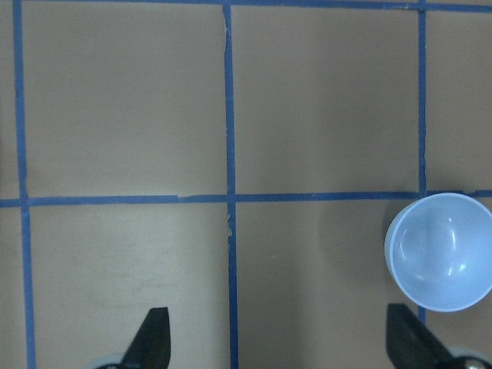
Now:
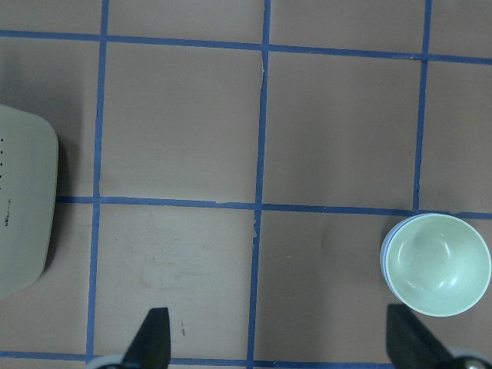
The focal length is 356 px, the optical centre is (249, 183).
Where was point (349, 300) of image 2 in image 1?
[346, 302]
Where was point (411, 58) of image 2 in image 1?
[406, 8]
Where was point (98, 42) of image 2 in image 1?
[10, 2]
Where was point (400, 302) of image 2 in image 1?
[403, 299]
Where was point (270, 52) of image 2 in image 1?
[233, 6]
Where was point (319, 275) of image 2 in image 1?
[310, 276]
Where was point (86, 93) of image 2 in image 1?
[1, 66]
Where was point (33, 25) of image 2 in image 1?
out of view
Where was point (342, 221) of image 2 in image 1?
[334, 210]
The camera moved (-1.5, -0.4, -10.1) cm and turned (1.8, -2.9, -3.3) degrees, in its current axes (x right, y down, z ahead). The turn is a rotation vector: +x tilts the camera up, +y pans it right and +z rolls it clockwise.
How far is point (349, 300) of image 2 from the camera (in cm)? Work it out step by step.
In image 1: (346, 302)
Lens distortion: small
Without the rotation = (346, 302) rotated by (-1.8, 2.9, 3.3) degrees = (359, 323)
Parallax in y = 323 - 300 = 23 px
Pixels from centre = 323 - 183 = 140 px
Depth = (focal length * move down - pixels from centre * move ahead) / parallax = (356 * (-0.4) - 140 * (-10.1)) / 23 = (-142.4 - (-1414)) / 23 = 1271.6 / 23 = 55.3 cm
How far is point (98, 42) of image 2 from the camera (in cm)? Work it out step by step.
In image 1: (10, 2)
Lens distortion: small
Without the rotation = (10, 2) rotated by (-1.8, 2.9, 3.3) degrees = (49, 9)
Parallax in x = 49 - 98 = -49 px
Pixels from centre = 49 - 249 = -200 px
Depth = (focal length * move right - pixels from centre * move ahead) / parallax = (356 * (-1.5) - (-200) * (-10.1)) / (-49) = (-534 - 2020) / (-49) = -2554 / (-49) = 52.1 cm
